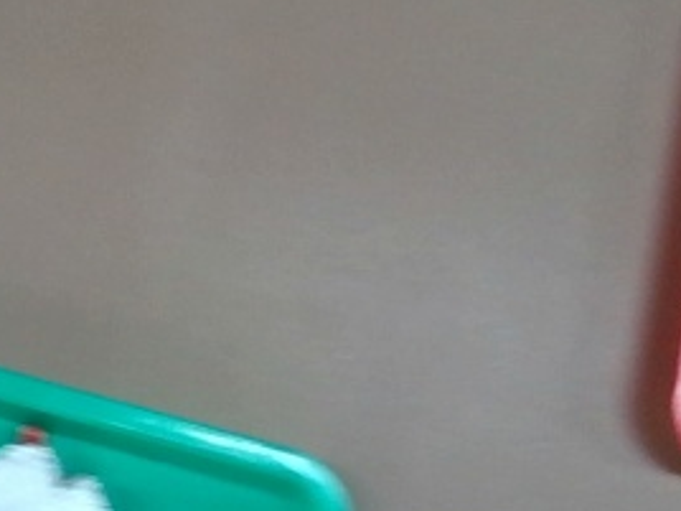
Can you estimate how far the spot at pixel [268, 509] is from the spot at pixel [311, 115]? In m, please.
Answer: Approximately 0.197 meters.
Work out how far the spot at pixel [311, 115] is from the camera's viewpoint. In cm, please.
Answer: About 50.7 centimeters.
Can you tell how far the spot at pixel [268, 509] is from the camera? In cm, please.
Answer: It's roughly 47.5 centimeters from the lens.
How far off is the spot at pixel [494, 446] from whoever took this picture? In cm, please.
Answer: 50.8 centimeters or so.
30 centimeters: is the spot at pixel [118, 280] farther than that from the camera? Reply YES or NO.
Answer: YES
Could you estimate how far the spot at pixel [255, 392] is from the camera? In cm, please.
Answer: The depth is 48.3 centimeters.
